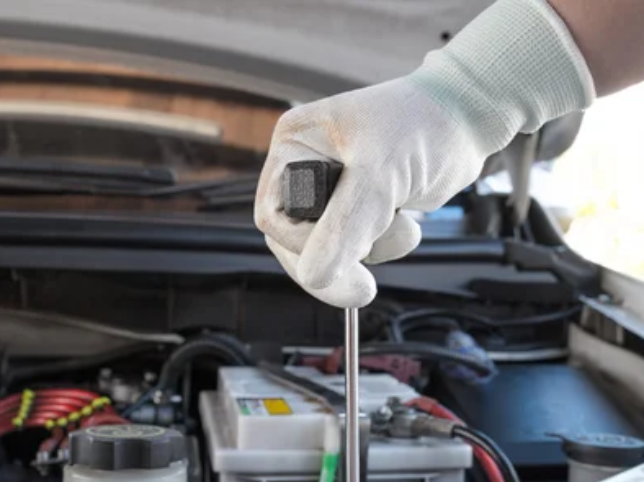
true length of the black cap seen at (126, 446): 7.8 centimeters.
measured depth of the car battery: 113.4 centimeters.
